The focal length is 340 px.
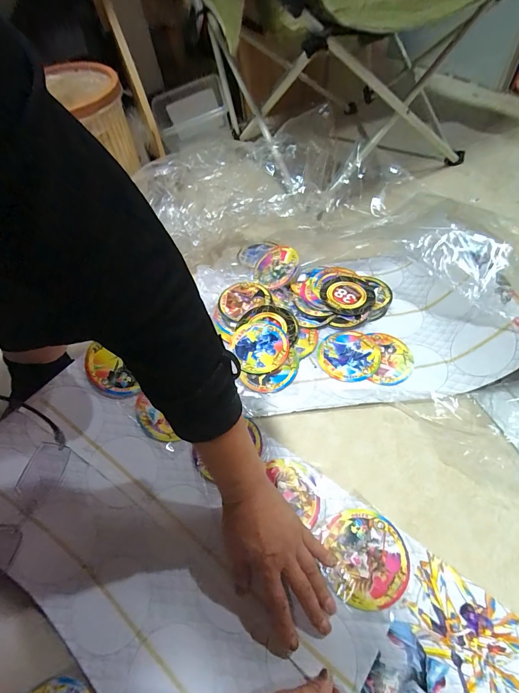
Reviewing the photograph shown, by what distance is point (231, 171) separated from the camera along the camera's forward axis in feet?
2.113

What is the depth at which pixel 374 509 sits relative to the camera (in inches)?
16.49

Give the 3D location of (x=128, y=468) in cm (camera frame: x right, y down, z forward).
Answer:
(-17.8, 16.6, 46.1)

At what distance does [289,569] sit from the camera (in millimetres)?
359

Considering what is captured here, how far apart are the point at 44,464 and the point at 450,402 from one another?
551mm

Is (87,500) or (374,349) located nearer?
(87,500)

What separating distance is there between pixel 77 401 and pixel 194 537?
23.6 centimetres

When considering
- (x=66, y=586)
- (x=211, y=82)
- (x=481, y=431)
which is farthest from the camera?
(x=211, y=82)

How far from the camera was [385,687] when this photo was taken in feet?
1.070

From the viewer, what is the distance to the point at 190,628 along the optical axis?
0.369m

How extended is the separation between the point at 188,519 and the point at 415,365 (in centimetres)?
40.1

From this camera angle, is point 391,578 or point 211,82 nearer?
point 391,578

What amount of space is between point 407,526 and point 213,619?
24.6 cm

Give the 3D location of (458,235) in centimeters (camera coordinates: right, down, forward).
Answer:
(32.3, -18.1, 55.2)

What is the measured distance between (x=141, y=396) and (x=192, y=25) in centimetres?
137.3

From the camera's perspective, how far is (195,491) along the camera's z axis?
1.497 feet

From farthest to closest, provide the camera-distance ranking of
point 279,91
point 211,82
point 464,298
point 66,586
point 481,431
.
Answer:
point 211,82
point 279,91
point 464,298
point 481,431
point 66,586

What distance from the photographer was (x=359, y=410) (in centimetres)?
49.8

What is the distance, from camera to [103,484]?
0.448 m

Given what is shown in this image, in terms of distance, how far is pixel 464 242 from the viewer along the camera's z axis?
544 mm

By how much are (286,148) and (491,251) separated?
0.425 metres

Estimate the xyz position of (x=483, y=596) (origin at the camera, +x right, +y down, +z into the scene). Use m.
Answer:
(0.236, 0.264, 0.358)
